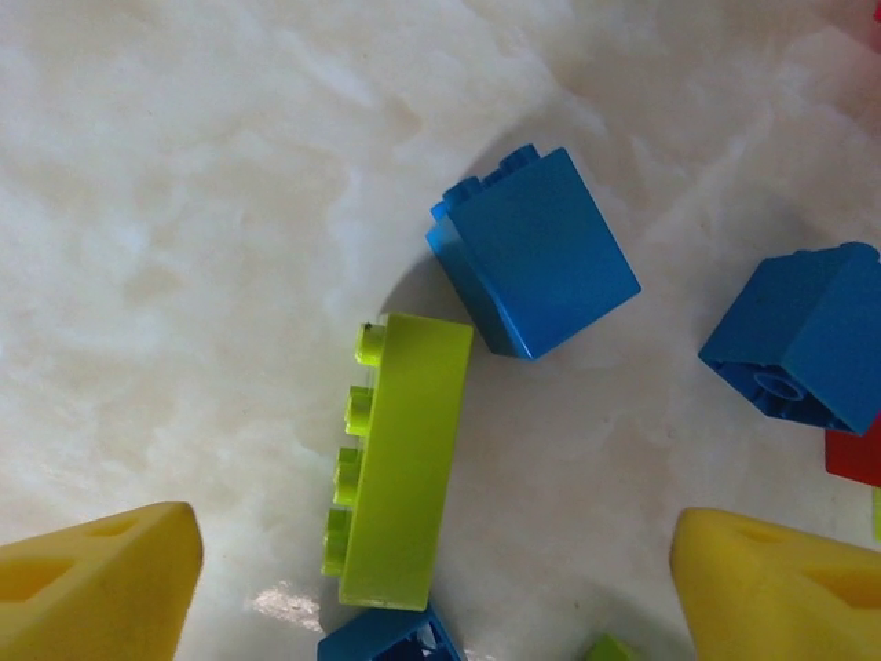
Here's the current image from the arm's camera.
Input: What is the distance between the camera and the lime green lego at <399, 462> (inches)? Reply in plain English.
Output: Its depth is about 4.6 inches.
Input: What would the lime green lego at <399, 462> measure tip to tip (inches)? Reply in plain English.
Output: Around 2.5 inches, longest side.
